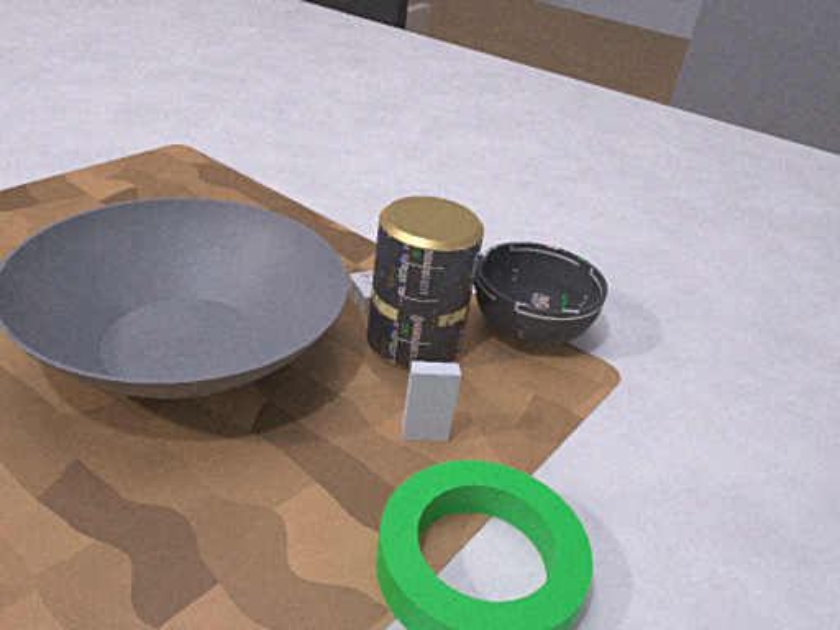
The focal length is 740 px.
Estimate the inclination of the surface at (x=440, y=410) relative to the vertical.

Approx. 0 deg

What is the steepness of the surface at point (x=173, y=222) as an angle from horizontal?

Approx. 52 deg

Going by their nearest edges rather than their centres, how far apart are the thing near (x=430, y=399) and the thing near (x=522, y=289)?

Approx. 0.098 m

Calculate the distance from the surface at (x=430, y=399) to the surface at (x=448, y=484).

Approx. 0.061 m

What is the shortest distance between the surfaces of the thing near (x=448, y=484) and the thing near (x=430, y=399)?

Approx. 0.039 m

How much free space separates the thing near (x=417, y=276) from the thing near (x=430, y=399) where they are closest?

Approx. 0.058 m

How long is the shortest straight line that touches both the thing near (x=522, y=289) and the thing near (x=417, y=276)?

Approx. 0.013 m

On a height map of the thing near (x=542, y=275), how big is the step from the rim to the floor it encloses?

Approx. 0.046 m

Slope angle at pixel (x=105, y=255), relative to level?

Approx. 47 deg

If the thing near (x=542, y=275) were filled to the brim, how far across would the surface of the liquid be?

Approx. 0.097 m

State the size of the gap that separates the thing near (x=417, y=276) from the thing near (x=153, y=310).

Approx. 0.020 m

